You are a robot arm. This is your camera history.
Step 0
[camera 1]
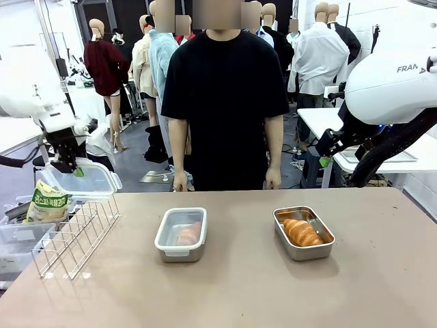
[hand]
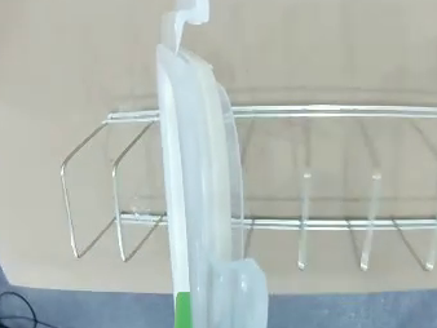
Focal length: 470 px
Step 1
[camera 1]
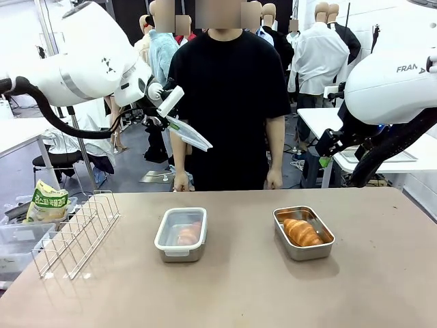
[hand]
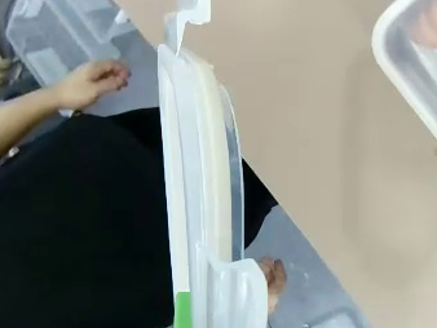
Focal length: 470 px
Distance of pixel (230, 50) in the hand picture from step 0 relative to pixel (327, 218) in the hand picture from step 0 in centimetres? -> 15.1 centimetres
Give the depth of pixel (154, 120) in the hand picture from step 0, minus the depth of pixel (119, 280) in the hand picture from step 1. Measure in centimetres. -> -17.8 centimetres
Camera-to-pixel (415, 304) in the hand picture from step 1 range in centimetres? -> 47.2 centimetres
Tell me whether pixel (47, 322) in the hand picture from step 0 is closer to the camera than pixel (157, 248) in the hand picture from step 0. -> no
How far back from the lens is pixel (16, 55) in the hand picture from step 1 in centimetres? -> 201.7 centimetres
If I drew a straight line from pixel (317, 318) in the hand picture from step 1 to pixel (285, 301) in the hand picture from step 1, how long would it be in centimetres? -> 14.5 centimetres
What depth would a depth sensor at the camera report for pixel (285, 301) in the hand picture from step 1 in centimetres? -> 176.4 centimetres
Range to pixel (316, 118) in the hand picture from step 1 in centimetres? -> 46.7 centimetres
